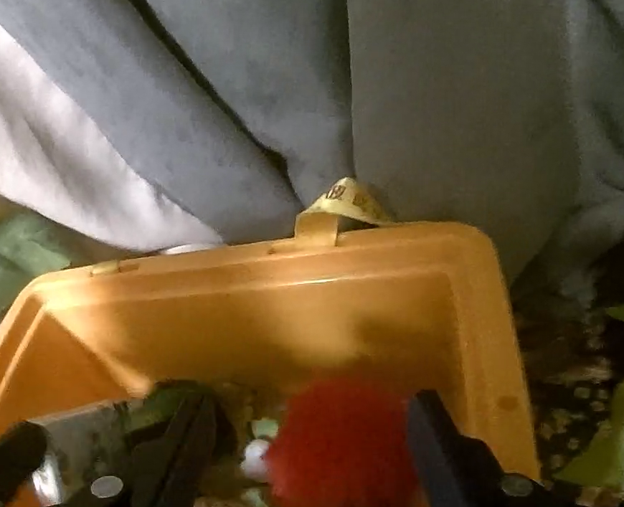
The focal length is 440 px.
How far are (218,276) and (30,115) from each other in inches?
8.30

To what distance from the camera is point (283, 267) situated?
221 mm

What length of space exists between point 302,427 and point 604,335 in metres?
0.23

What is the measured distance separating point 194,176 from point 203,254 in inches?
1.85

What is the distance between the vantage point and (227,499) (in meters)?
0.21

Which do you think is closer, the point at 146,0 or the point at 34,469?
the point at 34,469

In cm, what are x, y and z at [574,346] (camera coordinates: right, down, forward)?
(18.8, 6.3, 27.1)

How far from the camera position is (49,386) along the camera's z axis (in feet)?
0.83

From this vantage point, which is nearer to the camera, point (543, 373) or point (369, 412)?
point (369, 412)

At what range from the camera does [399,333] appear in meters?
0.24

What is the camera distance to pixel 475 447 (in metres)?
0.09

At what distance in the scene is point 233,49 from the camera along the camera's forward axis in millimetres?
195

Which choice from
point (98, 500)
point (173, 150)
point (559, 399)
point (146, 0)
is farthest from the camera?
point (559, 399)

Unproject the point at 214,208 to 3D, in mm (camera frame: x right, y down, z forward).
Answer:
(-59, -28, 265)

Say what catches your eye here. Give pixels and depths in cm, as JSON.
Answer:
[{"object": "fuzzy red plush", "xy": [340, 458], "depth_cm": 18.3}]

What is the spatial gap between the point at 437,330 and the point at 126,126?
0.20 metres

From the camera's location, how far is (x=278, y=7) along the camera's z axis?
0.596ft

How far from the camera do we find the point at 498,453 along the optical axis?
122mm
